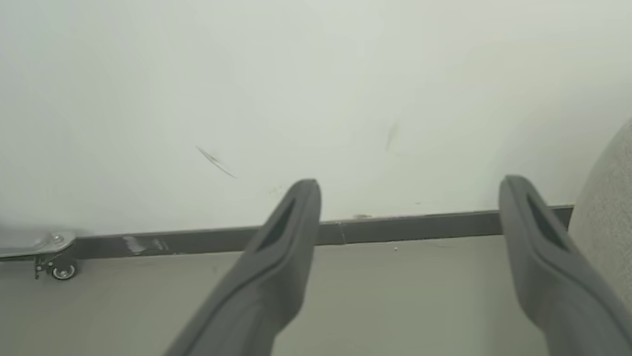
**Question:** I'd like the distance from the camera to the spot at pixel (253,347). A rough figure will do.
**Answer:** Approx. 3 inches

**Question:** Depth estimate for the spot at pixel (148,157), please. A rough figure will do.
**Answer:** Approx. 29 inches

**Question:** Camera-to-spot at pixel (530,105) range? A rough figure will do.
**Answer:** Approx. 21 inches

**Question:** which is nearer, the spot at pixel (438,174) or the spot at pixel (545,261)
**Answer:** The spot at pixel (545,261)

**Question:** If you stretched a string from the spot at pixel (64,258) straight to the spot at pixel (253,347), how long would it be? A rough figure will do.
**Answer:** Approx. 34 inches

